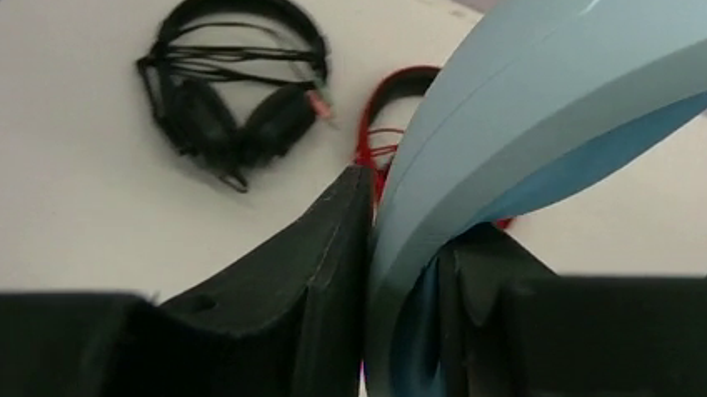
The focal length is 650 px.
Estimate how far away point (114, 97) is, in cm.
60.8
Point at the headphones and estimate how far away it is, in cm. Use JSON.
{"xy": [180, 72], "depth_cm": 59.4}
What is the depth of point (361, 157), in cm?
61.1
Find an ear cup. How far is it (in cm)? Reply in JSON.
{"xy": [284, 117], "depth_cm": 57.9}
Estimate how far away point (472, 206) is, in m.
0.091
